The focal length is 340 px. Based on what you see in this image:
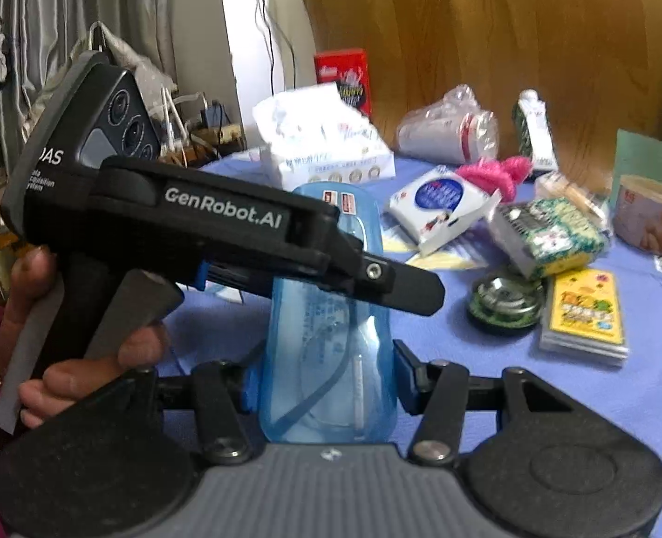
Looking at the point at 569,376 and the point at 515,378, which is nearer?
the point at 515,378

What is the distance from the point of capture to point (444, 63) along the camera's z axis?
497 mm

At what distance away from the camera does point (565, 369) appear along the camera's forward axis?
14.2cm

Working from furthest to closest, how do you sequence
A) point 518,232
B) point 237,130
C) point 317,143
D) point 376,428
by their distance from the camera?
point 237,130, point 317,143, point 518,232, point 376,428

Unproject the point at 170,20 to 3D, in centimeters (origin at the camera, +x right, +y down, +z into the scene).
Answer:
(-50.7, -78.6, 80.5)

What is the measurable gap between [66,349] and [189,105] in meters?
0.840

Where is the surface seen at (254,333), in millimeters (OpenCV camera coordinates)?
(-46, 39, 205)

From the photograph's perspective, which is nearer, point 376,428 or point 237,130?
point 376,428

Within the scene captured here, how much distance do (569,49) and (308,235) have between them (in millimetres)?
521

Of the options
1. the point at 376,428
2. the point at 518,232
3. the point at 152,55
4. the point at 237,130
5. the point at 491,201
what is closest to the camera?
the point at 376,428

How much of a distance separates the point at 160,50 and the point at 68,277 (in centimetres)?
113.6

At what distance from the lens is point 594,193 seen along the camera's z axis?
36.2cm

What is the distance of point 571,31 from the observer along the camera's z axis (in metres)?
0.312

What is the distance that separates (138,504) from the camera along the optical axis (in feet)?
0.124

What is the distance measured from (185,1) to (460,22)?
78.1cm

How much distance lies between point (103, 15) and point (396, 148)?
1945mm

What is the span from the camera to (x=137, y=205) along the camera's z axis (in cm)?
8.3

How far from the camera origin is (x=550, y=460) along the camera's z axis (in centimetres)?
4.6

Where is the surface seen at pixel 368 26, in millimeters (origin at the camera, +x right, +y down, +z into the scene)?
(74, -467, 551)

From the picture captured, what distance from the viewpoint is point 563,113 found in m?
0.391

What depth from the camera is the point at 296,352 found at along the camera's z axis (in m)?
0.115
